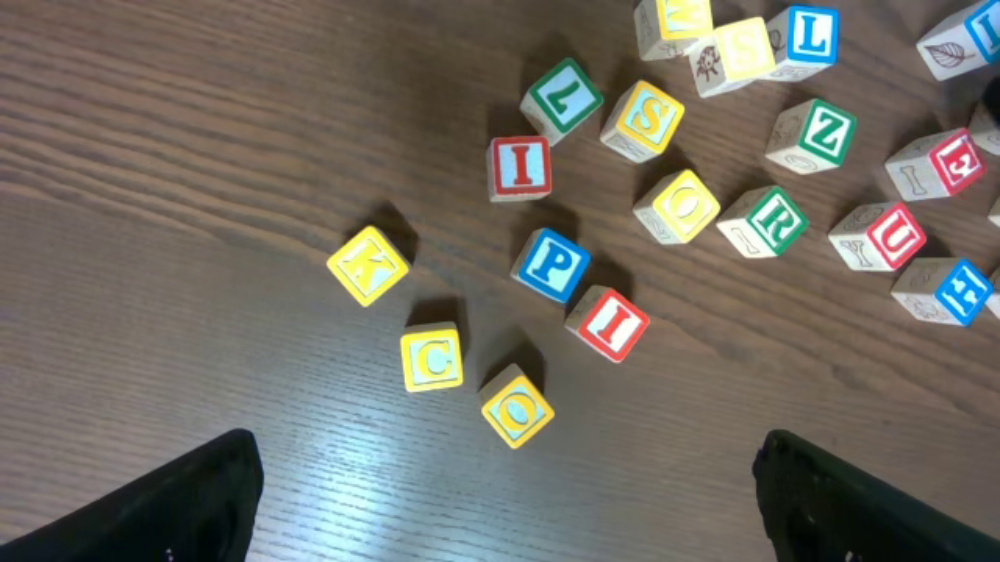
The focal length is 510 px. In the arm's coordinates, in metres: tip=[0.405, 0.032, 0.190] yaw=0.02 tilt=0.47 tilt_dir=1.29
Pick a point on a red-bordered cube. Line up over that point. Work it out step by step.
Red-bordered cube: at (519, 163)
Spot straight below the gripper: (453, 343)
Gap right in the picture ≈ 0.033 m
Gap up in the picture ≈ 0.092 m
Picture right, in the arm's axes = (cos(yaw), sin(yaw)) = (cos(0.02), sin(0.02)) = (1.000, 0.020)
Picture up, in the arm's axes = (-sin(yaw), cos(yaw)) = (-0.020, 1.000)
Move = gap right × picture right + gap up × picture up = 0.033 × (1.000, 0.020) + 0.092 × (-0.020, 1.000) = (0.031, 0.093) m
New position = tip + move = (0.405, 0.032) + (0.031, 0.093) = (0.436, 0.125) m
Length of the move = √(0.031² + 0.093²) = 0.098 m
Lined up before the move (within 0.02 m)? 0.098 ≥ 0.02, so no
